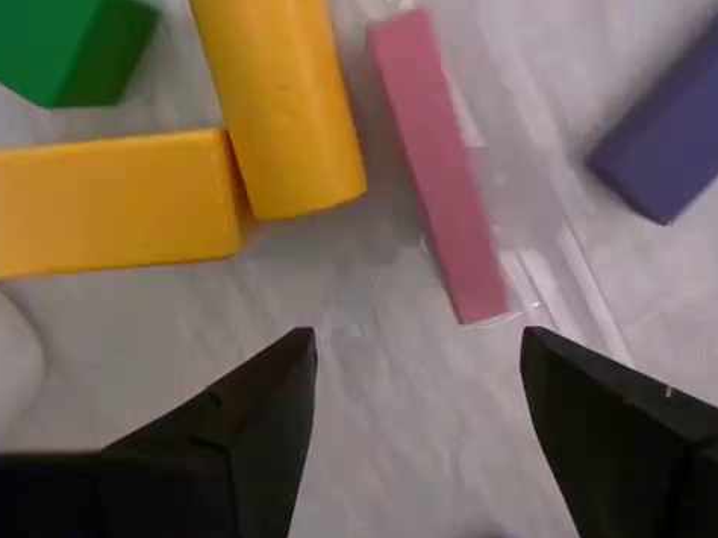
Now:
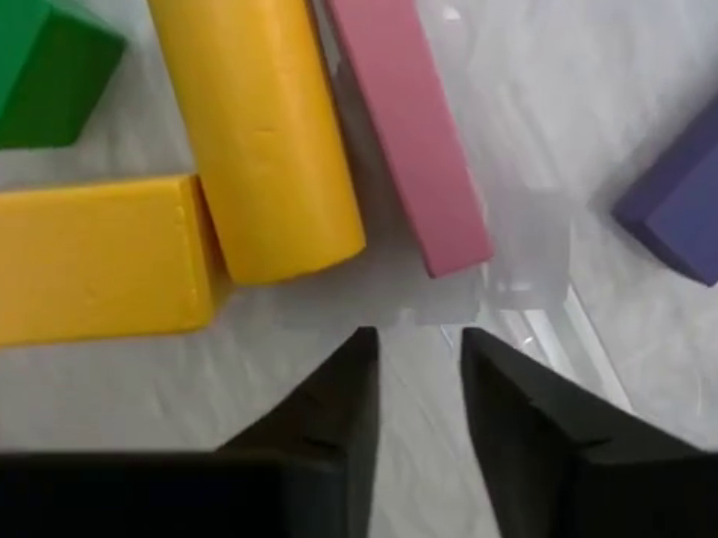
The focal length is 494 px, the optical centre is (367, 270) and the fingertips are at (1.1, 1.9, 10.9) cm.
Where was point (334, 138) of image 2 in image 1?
[341, 99]
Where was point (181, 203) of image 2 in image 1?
[213, 153]
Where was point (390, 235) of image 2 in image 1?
[388, 179]
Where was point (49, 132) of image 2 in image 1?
[100, 92]
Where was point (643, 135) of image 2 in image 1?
[612, 96]
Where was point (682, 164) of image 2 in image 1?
[645, 120]
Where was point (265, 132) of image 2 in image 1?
[285, 99]
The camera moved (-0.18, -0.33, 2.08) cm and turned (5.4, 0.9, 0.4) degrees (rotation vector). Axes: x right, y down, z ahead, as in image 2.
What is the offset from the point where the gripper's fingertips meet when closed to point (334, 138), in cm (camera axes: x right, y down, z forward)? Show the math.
Match in image 1: (341, 99)
Lens distortion: small, but the parallax is too slight for a reliable depth
Depth ≈ 9.6 cm
Right of the camera = (x - centre x) × depth / focal length = (334 - 367) × 9.6 / 494 = -0.6 cm
Down from the camera = (y - centre y) × depth / focal length = (138 - 270) × 9.6 / 494 = -2.6 cm
Offset = (right, down, depth) - fingertips = (-0.6, -2.6, 9.6) - (1.1, 1.9, 10.9) = (-1.7, -4.5, -1.3) cm
Is that point where the fingertips would close? no
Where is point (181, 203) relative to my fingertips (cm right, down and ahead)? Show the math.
Match in image 1: (213, 153)
Lens distortion: small
Corrected for the turn = (213, 153) rotated by (-5.4, -0.9, -0.4) degrees = (207, 202)
Shift in x = 207 - 181 = 26 px
Pixels from centre = 207 - 367 = -160 px
Depth = (focal length × move right - pixels from centre × move ahead) / shift = (494 × (-0.18) - (-160) × 2.08) / 26 = (-88.92 - (-332.8)) / 26 = 243.88 / 26 = 9.4 cm
Right of the camera = (x - centre x) × depth / focal length = (181 - 367) × 9.4 / 494 = -3.5 cm
Down from the camera = (y - centre y) × depth / focal length = (203 - 270) × 9.4 / 494 = -1.3 cm
Offset = (right, down, depth) - fingertips = (-3.5, -1.3, 9.4) - (1.1, 1.9, 10.9) = (-4.6, -3.2, -1.5) cm
Is that point where the fingertips would close? no
